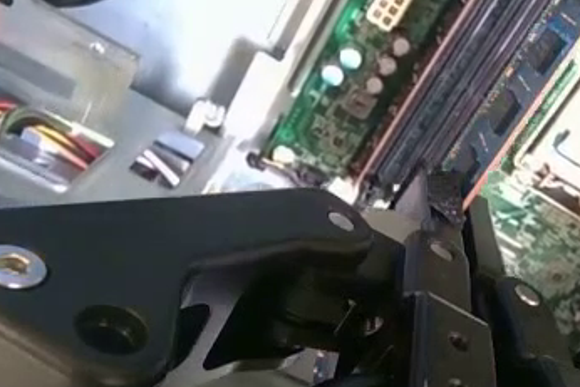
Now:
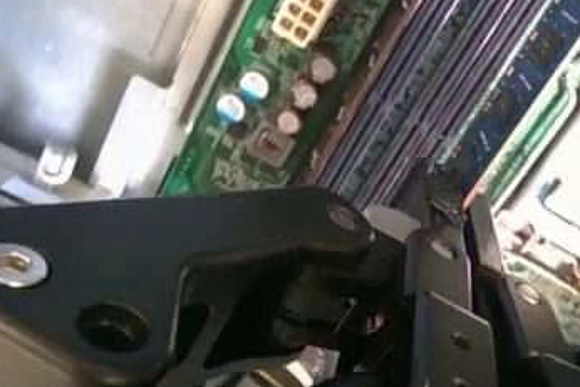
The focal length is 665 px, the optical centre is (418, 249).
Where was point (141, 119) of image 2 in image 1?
[258, 87]
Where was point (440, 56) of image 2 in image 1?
[483, 38]
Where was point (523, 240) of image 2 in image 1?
[541, 177]
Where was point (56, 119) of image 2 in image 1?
[193, 86]
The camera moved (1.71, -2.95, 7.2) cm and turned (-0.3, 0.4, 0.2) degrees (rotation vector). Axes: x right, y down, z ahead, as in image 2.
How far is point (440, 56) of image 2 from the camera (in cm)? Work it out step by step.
Same point in image 1: (483, 38)
Lens distortion: small
Corrected for the turn = (483, 38) rotated by (0.3, -0.4, -0.2) degrees = (478, 34)
Disparity in x = 478 - 440 = 38 px
Pixels from centre = 478 - 418 = 60 px
Depth = (focal length * move right - pixels from centre * move ahead) / disparity = (665 * 1.71 - 60 * 7.2) / 38 = (1137.15 - 432) / 38 = 705.15 / 38 = 18.6 cm
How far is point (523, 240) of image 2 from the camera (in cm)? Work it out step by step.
Same point in image 1: (541, 177)
Lens distortion: small
Corrected for the turn = (541, 177) rotated by (0.3, -0.4, -0.2) degrees = (536, 173)
Disparity in y = 173 - 240 = -67 px
Pixels from centre = 173 - 249 = -76 px
Depth = (focal length * move down - pixels from centre * move ahead) / disparity = (665 * (-2.95) - (-76) * 7.2) / (-67) = (-1961.75 - (-547.2)) / (-67) = -1414.55 / (-67) = 21.1 cm
